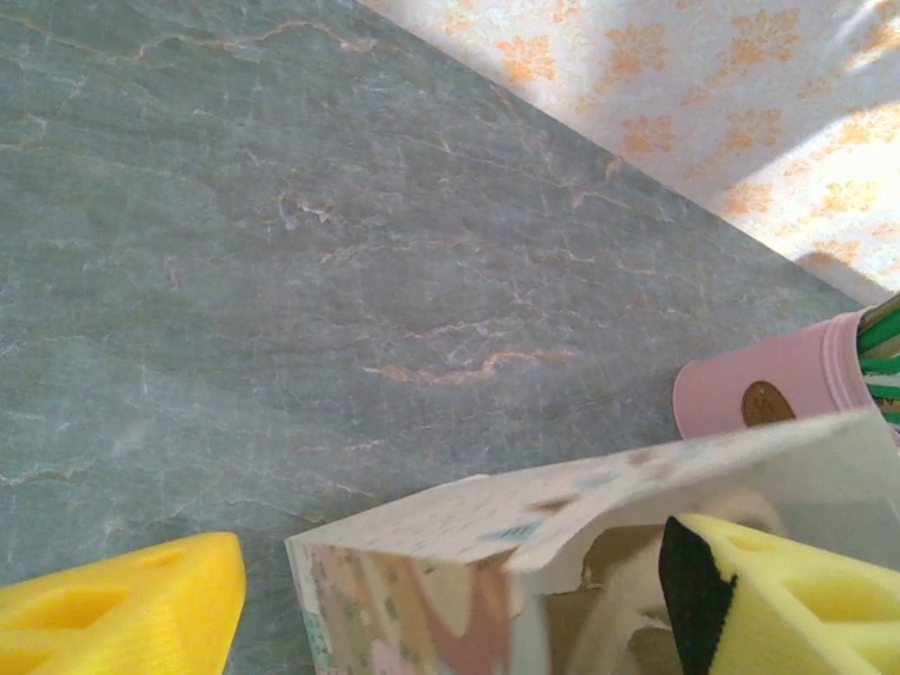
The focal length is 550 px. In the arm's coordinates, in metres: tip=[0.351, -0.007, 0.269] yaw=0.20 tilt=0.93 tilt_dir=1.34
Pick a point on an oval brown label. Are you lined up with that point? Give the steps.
Oval brown label: at (764, 404)
Going straight down, the gripper lands at: (231, 548)
Offset right in the picture ≈ 0.358 m
Offset up in the picture ≈ 0.100 m
Picture right, in the arm's axes = (cos(yaw), sin(yaw)) = (cos(0.20), sin(0.20)) = (0.980, 0.199)
Picture up, in the arm's axes = (-sin(yaw), cos(yaw)) = (-0.199, 0.980)
Move = offset right × picture right + offset up × picture up = 0.358 × (0.980, 0.199) + 0.100 × (-0.199, 0.980) = (0.331, 0.169) m
New position = tip + move = (0.351, -0.007) + (0.331, 0.169) = (0.682, 0.162) m
Distance to move = √(0.331² + 0.169²) = 0.372 m
Lined up (within 0.02 m)? 0.372 ≥ 0.02, so no
